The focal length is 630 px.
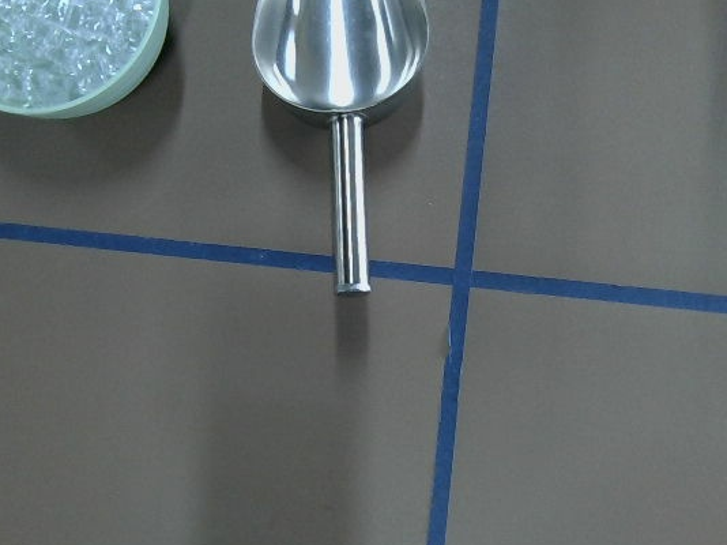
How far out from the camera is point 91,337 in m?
0.374

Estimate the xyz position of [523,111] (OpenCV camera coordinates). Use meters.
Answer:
(0.094, -0.095, 0.371)

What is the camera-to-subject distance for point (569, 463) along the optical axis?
352 millimetres

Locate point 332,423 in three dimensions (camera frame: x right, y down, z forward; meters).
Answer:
(-0.018, 0.086, 0.362)

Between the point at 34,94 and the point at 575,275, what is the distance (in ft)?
1.054

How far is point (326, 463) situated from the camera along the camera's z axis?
36.0 cm

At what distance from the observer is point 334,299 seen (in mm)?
368

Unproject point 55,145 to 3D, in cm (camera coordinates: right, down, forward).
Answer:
(-19.0, -7.8, 38.6)

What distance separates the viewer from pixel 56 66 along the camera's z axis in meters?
0.352

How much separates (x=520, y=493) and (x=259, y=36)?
0.292m

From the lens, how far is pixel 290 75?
0.354 metres

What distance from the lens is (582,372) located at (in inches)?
14.01

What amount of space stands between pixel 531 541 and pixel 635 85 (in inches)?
10.53

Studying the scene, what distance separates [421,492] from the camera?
35.6cm

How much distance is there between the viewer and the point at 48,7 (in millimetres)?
358

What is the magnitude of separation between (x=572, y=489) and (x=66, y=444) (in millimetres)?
292

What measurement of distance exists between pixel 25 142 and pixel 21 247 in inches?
2.58
